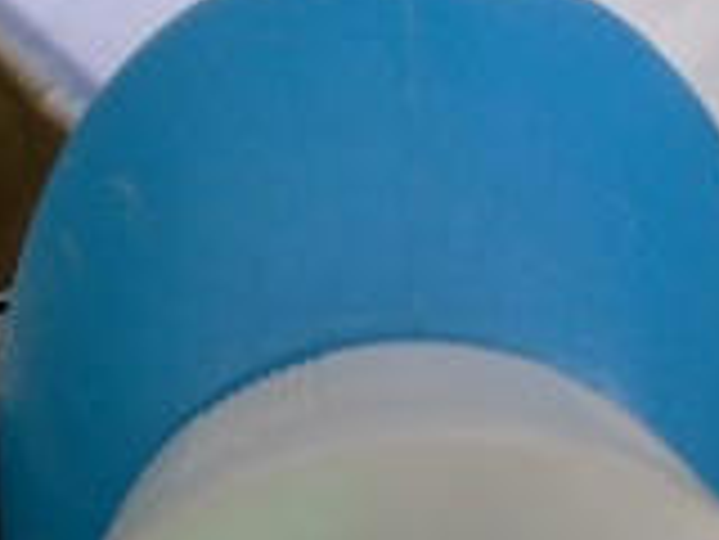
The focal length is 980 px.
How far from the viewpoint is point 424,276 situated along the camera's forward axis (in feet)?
0.281

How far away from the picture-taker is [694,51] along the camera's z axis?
0.431 meters

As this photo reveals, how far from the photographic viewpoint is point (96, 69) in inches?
15.90

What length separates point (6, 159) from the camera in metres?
0.403

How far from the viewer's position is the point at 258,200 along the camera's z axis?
0.292 ft

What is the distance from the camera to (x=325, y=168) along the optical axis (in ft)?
0.295

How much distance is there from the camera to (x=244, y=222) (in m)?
0.088

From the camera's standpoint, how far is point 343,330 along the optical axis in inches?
3.29

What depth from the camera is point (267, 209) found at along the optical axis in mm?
89
